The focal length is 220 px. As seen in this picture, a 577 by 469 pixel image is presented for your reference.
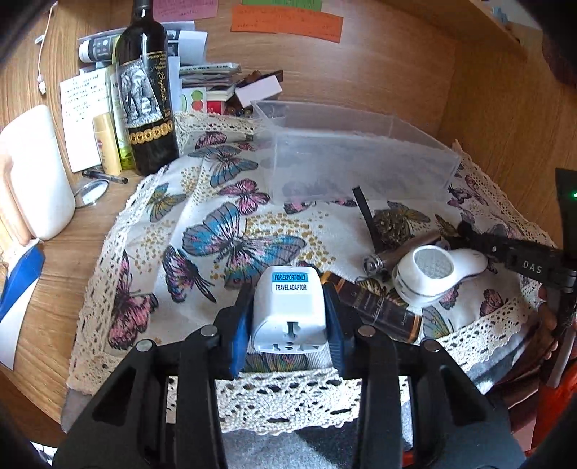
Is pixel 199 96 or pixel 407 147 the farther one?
pixel 199 96

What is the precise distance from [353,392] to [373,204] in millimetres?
192

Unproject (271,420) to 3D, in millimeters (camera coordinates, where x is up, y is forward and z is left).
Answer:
(-92, 80, 8)

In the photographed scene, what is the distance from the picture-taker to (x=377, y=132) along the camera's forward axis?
14.20 inches

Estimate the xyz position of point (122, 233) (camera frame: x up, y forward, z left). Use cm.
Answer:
(0.0, 15.6, 14.7)

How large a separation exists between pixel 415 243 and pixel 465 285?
0.07 meters

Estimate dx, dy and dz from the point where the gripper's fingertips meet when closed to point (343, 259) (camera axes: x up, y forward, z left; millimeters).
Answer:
(14, 39, -44)

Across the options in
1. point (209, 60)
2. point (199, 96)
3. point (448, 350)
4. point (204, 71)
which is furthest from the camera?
point (209, 60)

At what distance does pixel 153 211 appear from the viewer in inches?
7.37

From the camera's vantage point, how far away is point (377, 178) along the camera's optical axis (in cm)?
21.8

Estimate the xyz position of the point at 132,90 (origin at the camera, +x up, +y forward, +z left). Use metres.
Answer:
(0.165, 0.166, 0.180)

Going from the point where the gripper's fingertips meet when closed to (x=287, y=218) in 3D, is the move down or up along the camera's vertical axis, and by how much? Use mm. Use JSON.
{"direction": "up", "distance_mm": 48}

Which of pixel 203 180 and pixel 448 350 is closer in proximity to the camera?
pixel 448 350

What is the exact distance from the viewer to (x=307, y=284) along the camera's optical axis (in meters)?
0.10

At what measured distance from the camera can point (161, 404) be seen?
4.4 centimetres

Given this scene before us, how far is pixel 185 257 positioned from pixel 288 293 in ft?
0.31

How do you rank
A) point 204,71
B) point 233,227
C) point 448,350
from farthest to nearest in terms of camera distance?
point 204,71, point 233,227, point 448,350

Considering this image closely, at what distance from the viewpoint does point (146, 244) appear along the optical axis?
5.75 inches

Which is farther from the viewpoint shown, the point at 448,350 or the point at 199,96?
the point at 199,96

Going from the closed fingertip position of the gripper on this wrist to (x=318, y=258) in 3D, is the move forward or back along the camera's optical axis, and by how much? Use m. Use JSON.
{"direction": "forward", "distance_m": 0.038}

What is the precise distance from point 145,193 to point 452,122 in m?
0.64

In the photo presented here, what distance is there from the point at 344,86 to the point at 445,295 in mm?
419

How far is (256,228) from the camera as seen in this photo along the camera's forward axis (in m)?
0.18

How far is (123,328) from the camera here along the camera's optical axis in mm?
103

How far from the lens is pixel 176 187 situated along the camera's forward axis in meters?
0.22

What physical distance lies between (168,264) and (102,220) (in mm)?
140

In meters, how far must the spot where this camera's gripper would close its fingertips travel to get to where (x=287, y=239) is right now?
0.06
